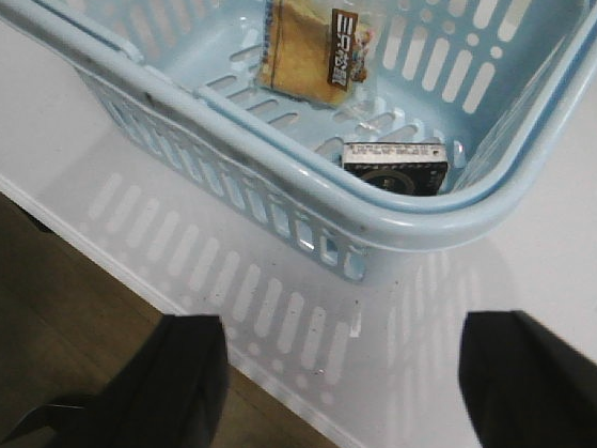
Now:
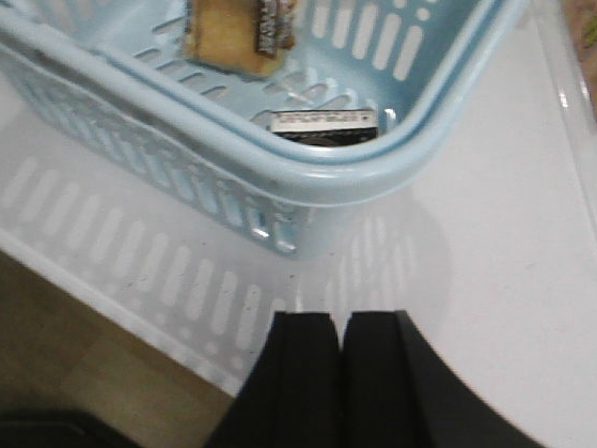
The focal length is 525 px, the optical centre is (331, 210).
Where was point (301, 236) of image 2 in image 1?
[371, 267]
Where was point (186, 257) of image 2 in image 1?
[255, 276]
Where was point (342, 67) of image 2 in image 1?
[410, 98]
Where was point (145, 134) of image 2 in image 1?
[233, 166]
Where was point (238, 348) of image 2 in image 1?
[303, 367]
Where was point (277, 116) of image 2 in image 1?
[349, 146]
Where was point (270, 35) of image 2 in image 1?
[344, 68]
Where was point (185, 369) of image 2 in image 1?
[252, 384]
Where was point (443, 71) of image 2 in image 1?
[527, 123]
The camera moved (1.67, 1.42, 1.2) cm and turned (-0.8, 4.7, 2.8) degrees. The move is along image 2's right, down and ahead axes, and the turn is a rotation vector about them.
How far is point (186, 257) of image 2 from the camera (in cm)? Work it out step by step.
Same point in image 1: (255, 276)
Lens distortion: small
Without the rotation = (255, 276) rotated by (0.8, -4.7, -2.8) degrees = (214, 274)
Disparity in x = 214 - 186 = 28 px
Pixels from centre = 214 - 331 = -117 px
Depth = (focal length * move right - pixels from centre * move ahead) / disparity = (525 * 1.67 - (-117) * 1.2) / 28 = (876.75 - (-140.4)) / 28 = 1017.15 / 28 = 36.3 cm
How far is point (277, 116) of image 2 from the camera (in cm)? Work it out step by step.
Same point in image 1: (349, 146)
Lens distortion: small
Without the rotation = (349, 146) rotated by (0.8, -4.7, -2.8) degrees = (303, 139)
Disparity in x = 303 - 277 = 26 px
Pixels from centre = 303 - 331 = -28 px
Depth = (focal length * move right - pixels from centre * move ahead) / disparity = (525 * 1.67 - (-28) * 1.2) / 26 = (876.75 - (-33.6)) / 26 = 910.35 / 26 = 35.0 cm
